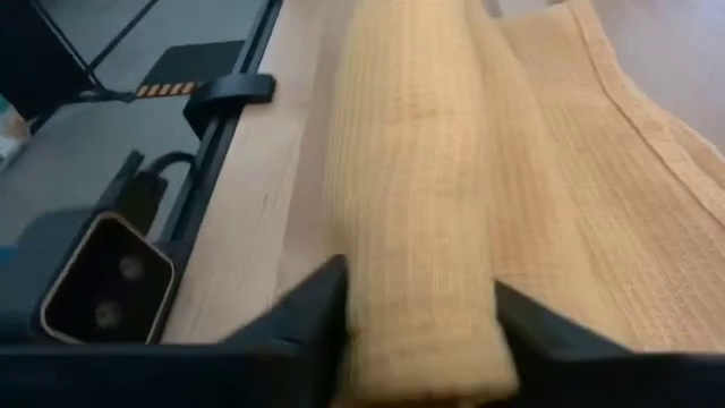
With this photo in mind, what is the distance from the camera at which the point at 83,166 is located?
1431 mm

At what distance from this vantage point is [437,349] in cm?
6.7

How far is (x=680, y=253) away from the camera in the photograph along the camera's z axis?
5.27 inches

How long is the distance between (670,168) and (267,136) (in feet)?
0.65

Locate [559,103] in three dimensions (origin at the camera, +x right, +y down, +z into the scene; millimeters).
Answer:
(100, -52, 187)

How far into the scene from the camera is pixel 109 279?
0.12 metres

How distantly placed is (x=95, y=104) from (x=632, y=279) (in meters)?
2.12

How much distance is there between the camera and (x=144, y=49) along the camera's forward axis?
198.5 cm

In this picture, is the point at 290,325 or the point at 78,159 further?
the point at 78,159

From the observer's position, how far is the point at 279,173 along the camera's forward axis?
7.64 inches

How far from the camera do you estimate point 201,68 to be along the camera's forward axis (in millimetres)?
1767

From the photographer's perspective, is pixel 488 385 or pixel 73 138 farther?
pixel 73 138

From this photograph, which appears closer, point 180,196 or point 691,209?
point 691,209

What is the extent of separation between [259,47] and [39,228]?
0.21m

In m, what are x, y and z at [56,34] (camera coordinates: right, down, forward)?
(-1.301, -0.722, 1.542)

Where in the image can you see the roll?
(418, 291)

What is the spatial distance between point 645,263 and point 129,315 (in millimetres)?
185

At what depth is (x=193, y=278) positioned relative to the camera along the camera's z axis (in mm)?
161
